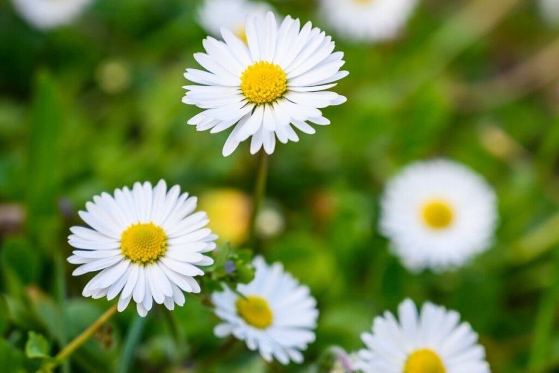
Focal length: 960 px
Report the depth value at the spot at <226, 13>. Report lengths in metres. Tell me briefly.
It's roughly 0.243 m from the lens.
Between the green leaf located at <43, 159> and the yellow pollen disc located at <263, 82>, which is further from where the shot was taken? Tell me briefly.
My answer is the green leaf.
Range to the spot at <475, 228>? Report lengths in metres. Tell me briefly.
Around 0.219 m.
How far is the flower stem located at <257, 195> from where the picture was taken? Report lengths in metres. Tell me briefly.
Estimated at 0.159 m.
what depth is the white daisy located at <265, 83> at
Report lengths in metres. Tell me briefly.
About 0.142 m.
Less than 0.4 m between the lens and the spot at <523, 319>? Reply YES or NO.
YES.
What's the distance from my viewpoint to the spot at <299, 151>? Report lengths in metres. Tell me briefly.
It's 0.239 m away.
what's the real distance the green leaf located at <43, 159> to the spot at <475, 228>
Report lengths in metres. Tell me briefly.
The distance is about 0.097 m.
